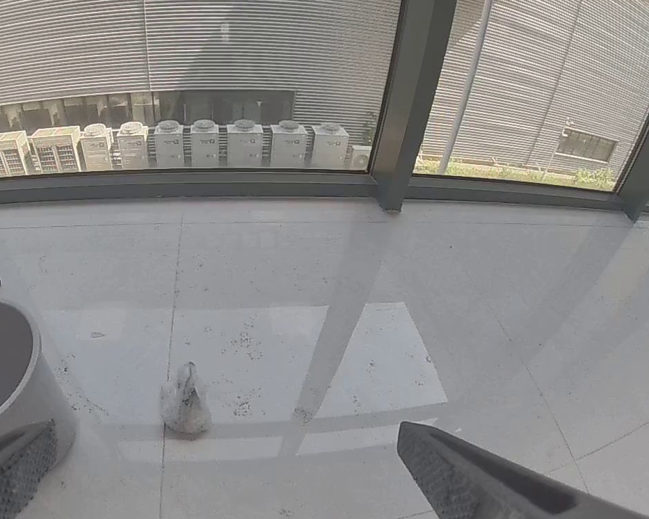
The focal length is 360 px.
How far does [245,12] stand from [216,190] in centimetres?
53.7

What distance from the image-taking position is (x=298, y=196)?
118.1cm

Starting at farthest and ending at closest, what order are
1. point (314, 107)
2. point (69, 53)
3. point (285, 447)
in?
point (314, 107), point (69, 53), point (285, 447)

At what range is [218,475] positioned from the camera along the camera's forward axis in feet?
1.685

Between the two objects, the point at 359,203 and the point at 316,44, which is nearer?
the point at 316,44

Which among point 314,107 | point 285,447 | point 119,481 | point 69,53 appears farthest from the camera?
point 314,107

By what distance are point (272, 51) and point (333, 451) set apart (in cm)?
101.2

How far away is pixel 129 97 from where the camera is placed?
0.907 meters

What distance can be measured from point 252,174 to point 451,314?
724 mm

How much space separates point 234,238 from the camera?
966 millimetres

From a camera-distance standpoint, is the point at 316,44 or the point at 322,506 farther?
the point at 316,44

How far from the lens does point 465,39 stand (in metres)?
1.073

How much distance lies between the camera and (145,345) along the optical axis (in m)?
0.658

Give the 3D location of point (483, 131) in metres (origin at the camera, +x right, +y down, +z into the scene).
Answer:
(0.612, -0.469, 1.314)

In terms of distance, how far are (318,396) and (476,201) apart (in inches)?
41.54

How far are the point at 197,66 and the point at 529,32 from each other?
3.747 ft

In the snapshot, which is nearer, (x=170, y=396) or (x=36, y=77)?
(x=170, y=396)

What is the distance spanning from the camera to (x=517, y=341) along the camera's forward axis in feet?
2.891

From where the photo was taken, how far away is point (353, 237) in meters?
1.074

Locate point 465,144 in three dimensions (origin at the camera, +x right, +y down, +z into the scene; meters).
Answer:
(0.539, -0.421, 1.329)

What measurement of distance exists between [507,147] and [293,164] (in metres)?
0.871

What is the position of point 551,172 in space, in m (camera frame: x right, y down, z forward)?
(1.035, -0.375, 1.535)

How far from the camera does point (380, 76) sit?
1091mm
